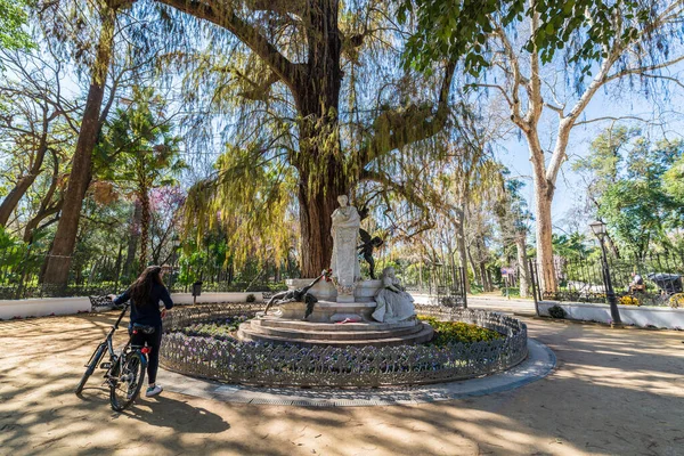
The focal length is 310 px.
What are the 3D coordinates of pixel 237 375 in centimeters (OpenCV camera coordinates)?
(-145, 206, 436)

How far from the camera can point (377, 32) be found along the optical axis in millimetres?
8672

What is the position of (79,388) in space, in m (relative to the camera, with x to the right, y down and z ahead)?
(-3.22, 1.96, 3.83)

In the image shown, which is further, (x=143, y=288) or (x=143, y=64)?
(x=143, y=64)

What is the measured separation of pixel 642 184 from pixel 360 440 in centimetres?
2714

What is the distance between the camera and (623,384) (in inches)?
174

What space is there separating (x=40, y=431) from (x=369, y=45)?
28.8 ft

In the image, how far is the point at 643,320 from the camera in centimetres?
985

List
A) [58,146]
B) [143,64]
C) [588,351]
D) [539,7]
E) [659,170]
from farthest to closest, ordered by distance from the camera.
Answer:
[659,170]
[58,146]
[588,351]
[143,64]
[539,7]

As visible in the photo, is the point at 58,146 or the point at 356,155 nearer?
the point at 356,155

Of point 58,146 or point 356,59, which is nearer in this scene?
point 356,59

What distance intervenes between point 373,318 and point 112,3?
22.8 ft

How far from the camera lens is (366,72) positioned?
733 centimetres

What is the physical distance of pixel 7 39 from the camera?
1234 centimetres

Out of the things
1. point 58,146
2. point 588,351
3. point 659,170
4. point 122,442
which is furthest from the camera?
point 659,170

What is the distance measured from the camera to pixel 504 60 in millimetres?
14844

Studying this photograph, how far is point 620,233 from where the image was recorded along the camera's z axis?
867 inches

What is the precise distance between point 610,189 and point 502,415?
26067 mm

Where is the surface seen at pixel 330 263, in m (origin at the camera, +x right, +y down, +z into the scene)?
(-0.28, 0.84, 7.30)

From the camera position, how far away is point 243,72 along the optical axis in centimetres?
748

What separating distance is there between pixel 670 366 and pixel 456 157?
5.10 metres

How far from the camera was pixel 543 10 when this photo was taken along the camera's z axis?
367 centimetres

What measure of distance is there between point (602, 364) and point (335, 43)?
8.52 m
